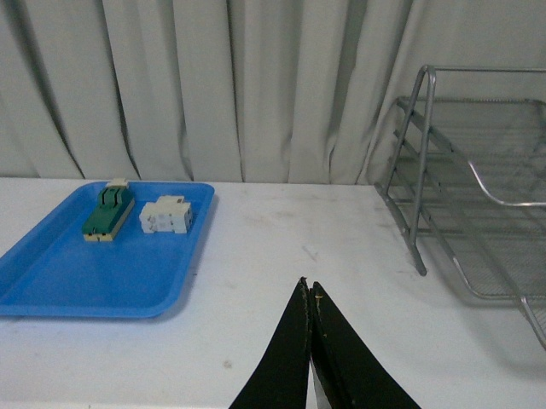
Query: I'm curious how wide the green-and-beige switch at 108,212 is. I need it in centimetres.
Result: 5.4 centimetres
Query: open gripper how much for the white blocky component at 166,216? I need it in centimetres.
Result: 8.1 centimetres, roughly.
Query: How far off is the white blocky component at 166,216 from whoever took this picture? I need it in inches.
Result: About 21.8 inches from the camera.
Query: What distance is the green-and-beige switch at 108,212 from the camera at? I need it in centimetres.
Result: 56.8 centimetres or so.
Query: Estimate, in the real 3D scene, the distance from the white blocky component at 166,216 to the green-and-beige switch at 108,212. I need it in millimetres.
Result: Close to 104 millimetres.
